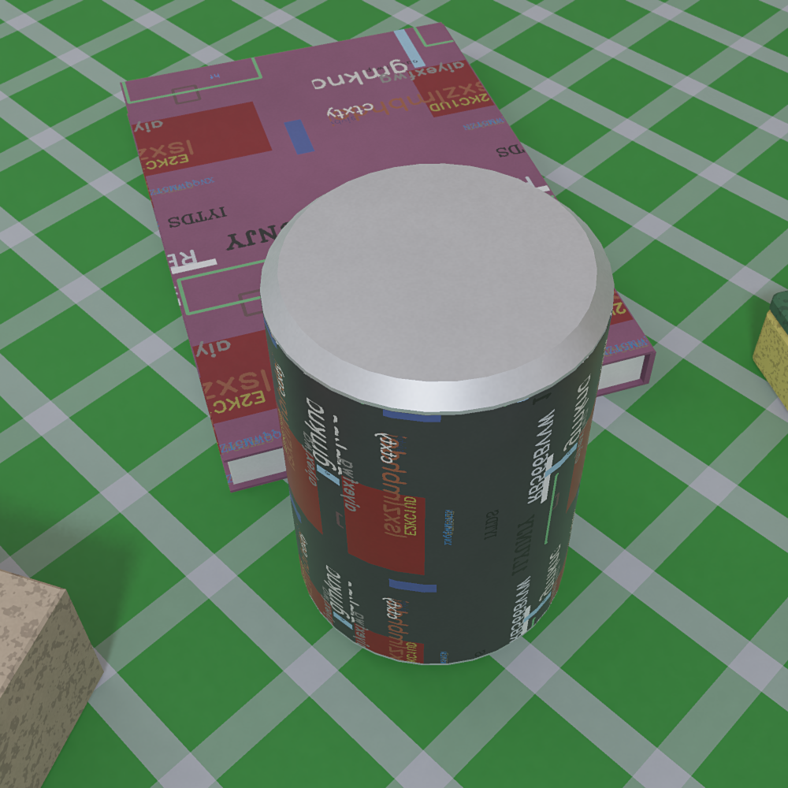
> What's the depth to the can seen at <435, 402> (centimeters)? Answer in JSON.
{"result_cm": 21.0}
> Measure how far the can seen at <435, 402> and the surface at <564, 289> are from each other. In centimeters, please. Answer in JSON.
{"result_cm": 3.8}
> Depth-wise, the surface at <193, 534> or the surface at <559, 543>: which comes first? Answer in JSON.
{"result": "surface at <559, 543>"}
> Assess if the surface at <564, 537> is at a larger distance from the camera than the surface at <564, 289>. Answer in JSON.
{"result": true}
